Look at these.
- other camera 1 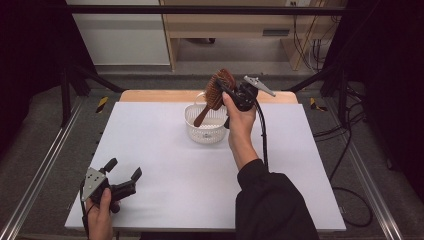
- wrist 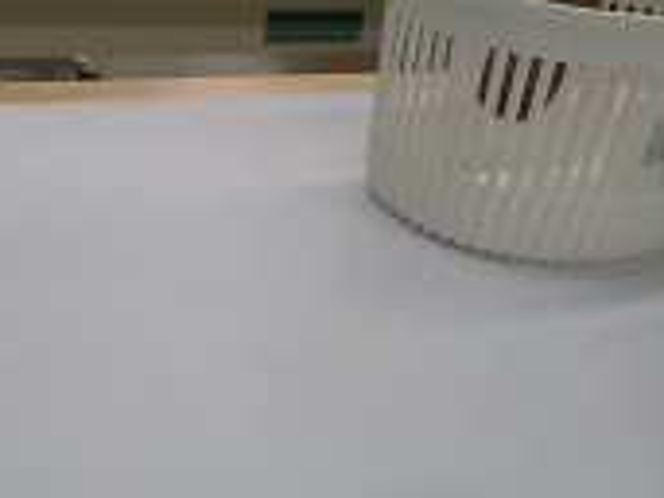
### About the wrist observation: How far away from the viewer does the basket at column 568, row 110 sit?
~309 millimetres

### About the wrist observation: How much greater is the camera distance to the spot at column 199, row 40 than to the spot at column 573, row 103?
~1255 millimetres

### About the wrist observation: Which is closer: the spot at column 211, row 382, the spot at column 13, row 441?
the spot at column 13, row 441

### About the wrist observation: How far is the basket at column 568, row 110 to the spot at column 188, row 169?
~164 millimetres

